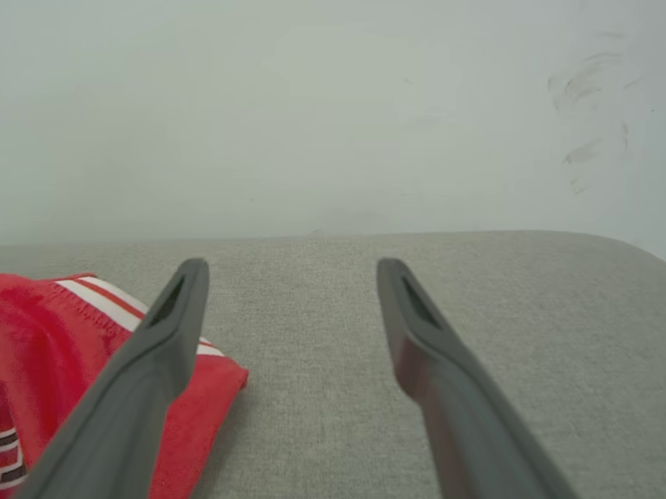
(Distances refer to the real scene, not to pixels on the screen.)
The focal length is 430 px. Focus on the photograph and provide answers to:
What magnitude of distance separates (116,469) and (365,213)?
1.860ft

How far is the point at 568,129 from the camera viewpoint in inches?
22.54

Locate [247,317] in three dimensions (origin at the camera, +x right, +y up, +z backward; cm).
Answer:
(-6.0, -4.7, -29.1)

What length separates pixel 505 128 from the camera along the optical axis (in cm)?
56.8

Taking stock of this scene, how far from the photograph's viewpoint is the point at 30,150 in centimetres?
54.3

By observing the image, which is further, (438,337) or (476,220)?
(476,220)

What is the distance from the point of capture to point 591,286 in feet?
1.15

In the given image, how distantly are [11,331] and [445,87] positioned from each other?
1.711ft

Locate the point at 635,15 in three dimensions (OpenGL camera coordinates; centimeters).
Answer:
(35.1, 27.3, -51.2)

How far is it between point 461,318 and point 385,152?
323 mm

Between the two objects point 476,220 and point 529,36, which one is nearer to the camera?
point 529,36

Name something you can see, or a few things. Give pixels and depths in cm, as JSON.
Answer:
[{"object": "plain pale wall", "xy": [290, 68], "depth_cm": 51.5}]

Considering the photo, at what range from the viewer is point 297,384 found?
240 millimetres

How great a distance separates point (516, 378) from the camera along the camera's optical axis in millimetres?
256

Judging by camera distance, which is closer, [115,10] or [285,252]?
[285,252]

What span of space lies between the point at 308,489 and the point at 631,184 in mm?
628

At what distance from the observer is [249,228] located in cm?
61.6

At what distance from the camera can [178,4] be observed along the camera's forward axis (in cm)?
47.4
